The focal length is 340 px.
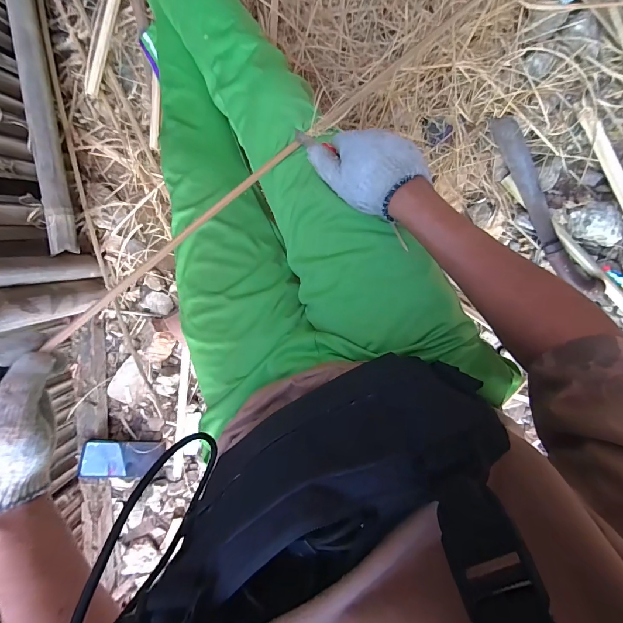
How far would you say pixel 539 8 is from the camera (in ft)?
1.825

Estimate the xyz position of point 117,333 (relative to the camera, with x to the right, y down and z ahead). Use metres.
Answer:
(-0.448, 0.047, 0.838)

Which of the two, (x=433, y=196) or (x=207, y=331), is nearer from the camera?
(x=433, y=196)

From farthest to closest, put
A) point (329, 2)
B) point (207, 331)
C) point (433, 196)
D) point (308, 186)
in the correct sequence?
point (329, 2)
point (207, 331)
point (308, 186)
point (433, 196)

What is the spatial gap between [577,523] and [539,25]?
80.9cm

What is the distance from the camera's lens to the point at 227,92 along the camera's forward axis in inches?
17.75

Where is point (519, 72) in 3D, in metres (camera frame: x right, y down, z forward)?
(0.399, -0.459, 0.592)

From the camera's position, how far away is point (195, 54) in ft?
1.630

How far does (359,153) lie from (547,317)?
0.252 m

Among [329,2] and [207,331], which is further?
[329,2]

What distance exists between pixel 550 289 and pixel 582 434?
11.5 cm

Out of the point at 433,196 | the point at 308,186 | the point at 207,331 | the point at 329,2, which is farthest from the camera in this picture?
the point at 329,2

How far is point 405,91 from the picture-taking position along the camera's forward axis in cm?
59.9

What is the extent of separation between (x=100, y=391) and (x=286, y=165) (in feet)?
2.388

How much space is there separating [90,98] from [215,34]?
419 mm

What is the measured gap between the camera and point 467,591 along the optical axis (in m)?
0.143

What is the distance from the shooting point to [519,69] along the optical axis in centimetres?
59.1

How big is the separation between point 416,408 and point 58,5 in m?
0.999

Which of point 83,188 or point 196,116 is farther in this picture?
point 83,188

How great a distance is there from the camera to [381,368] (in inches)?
11.16

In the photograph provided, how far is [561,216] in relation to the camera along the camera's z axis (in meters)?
0.624

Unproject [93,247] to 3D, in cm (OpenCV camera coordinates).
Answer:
(-47.4, -14.5, 77.6)

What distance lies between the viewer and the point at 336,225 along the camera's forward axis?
404 millimetres
